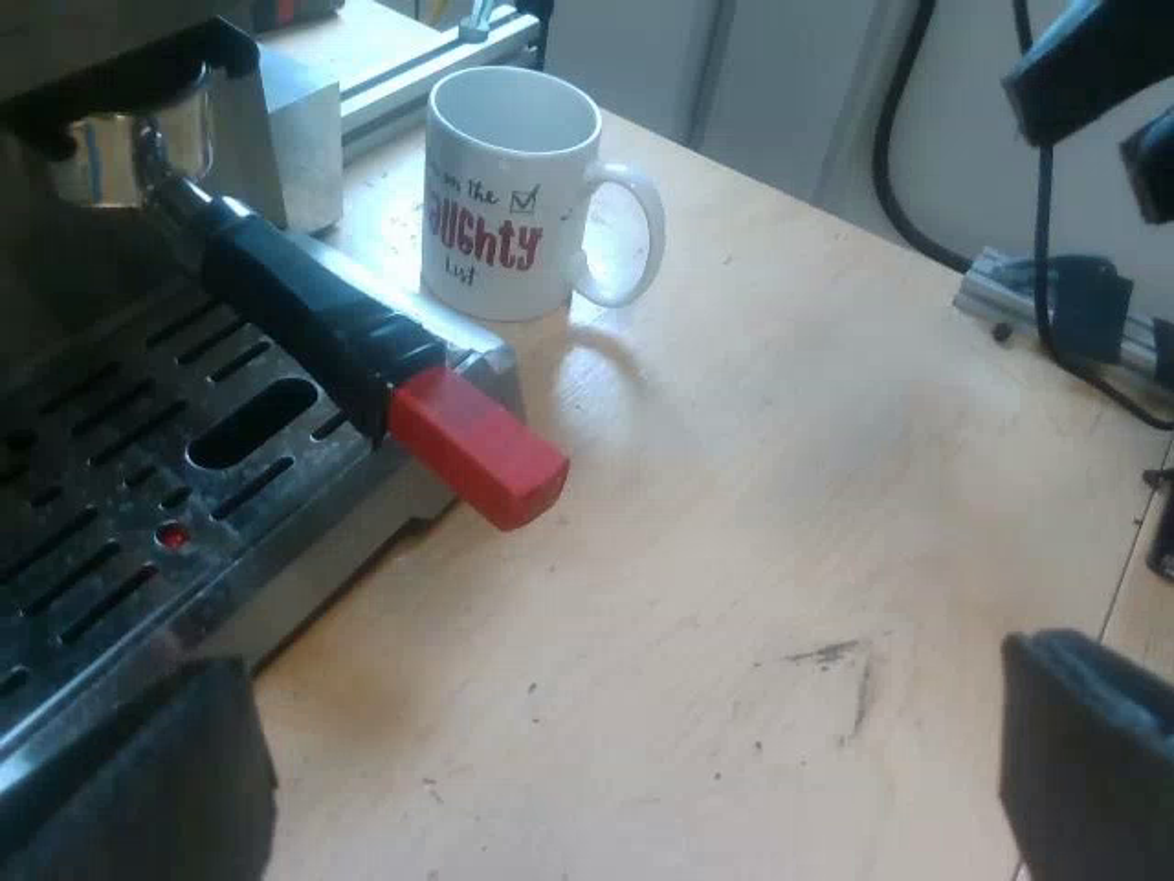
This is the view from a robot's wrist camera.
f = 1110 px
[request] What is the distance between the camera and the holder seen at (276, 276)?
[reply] 30.4 cm
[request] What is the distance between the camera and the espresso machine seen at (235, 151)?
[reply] 45.0 cm
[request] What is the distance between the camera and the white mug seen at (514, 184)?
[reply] 49.9 cm
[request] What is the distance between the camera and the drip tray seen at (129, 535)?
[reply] 35.8 cm
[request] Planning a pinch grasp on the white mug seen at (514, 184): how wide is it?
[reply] 11.0 cm
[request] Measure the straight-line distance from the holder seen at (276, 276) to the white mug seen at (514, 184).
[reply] 21.5 cm
